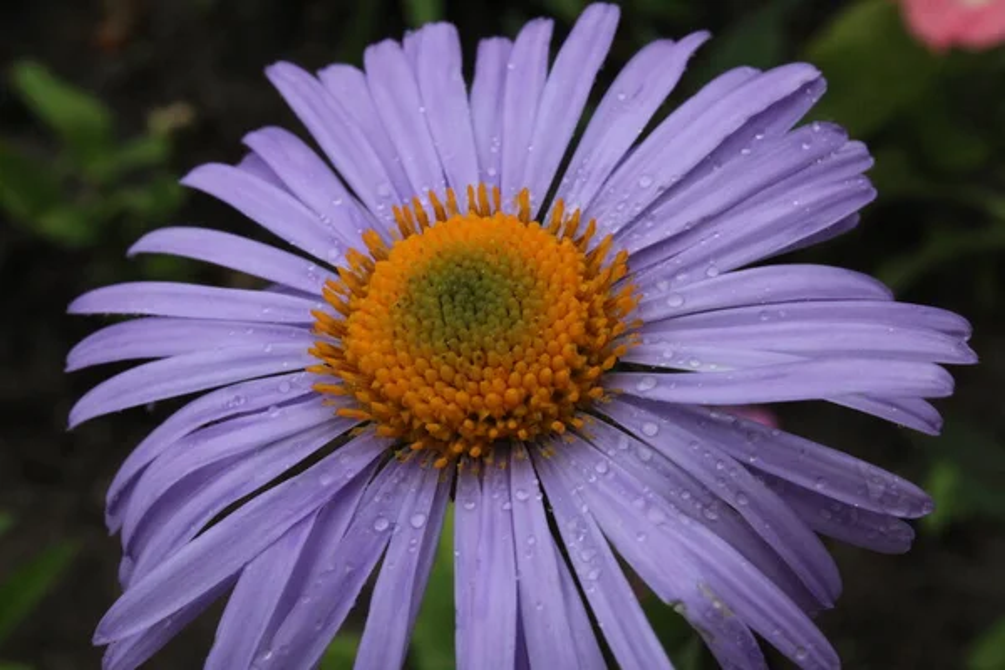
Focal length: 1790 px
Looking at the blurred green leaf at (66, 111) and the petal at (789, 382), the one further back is the blurred green leaf.
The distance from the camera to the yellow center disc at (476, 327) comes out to 4 inches.
